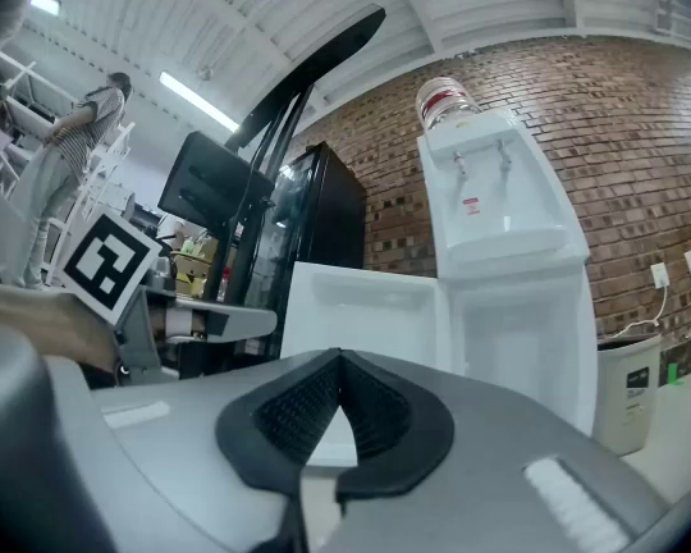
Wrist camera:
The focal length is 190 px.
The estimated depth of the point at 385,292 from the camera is 35.3cm.
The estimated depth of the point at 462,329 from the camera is 30.5cm.
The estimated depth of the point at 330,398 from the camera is 10.0cm.
